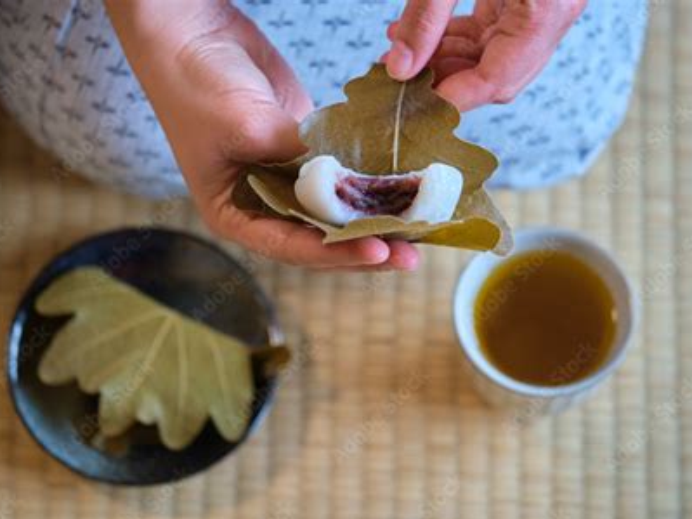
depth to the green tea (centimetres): 86.1
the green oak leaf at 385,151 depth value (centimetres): 69.3
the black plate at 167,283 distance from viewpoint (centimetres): 90.0
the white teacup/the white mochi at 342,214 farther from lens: white teacup
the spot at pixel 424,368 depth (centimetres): 90.3
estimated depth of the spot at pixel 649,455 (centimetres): 89.5
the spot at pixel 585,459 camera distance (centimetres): 89.3
